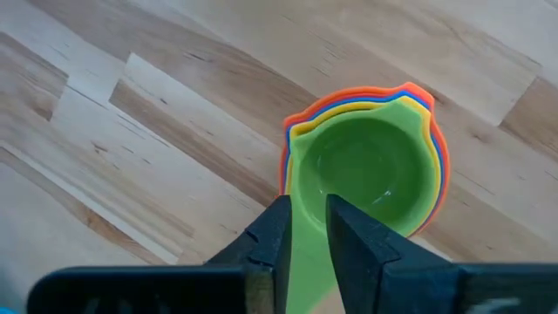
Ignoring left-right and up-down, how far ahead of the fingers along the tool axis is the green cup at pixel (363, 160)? 45 mm along the approach axis.
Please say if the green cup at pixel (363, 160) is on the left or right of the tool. From what I can see, right.
